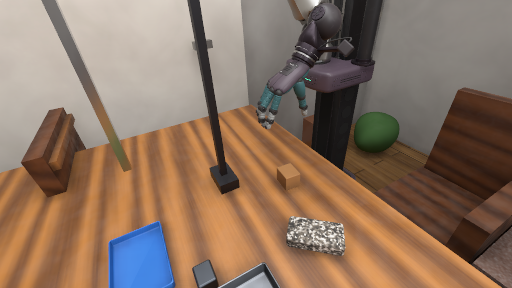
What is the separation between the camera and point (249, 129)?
3.359 ft

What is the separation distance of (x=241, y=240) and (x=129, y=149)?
2.106 ft

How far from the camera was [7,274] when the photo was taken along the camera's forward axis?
0.531 metres

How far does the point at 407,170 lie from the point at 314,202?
1526mm

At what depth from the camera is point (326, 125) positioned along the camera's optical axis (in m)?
1.204

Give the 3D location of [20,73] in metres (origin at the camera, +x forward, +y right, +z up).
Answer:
(1.018, -1.030, 0.308)

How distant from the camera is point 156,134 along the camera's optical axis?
3.390 feet

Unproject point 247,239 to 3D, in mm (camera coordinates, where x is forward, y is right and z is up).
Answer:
(572, -21, -235)

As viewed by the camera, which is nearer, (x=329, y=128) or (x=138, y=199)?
(x=138, y=199)

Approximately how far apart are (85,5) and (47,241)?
0.974 metres

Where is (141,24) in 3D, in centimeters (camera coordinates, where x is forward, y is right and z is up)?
(114.3, -56.2, 58.7)

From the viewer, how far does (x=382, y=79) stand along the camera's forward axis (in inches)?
82.59

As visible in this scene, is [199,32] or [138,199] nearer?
[199,32]

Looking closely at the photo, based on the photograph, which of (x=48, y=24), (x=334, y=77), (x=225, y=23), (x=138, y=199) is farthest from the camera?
(x=225, y=23)

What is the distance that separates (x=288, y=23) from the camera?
1566mm

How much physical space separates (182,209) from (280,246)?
0.295m

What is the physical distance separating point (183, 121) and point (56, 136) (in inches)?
28.02

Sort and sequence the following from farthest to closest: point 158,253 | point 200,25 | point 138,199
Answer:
1. point 138,199
2. point 158,253
3. point 200,25

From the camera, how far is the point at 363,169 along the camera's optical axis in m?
1.841

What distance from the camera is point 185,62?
1322 millimetres

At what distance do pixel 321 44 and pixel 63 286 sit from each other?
78.0cm

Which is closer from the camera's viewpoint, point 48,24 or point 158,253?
point 158,253

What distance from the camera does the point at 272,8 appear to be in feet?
4.813
